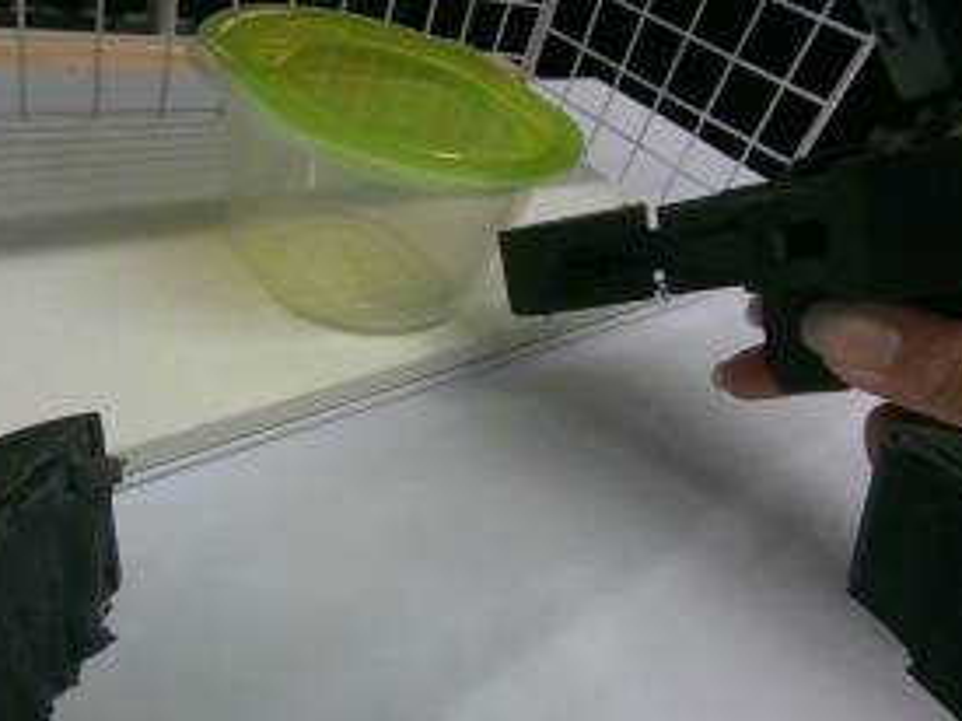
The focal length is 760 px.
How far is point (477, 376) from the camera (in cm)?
25.3
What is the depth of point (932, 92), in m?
0.168
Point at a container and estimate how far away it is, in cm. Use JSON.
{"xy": [393, 141], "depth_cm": 18.3}
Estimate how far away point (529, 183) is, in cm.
19.5
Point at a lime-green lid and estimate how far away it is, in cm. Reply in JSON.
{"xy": [379, 96], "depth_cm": 23.6}
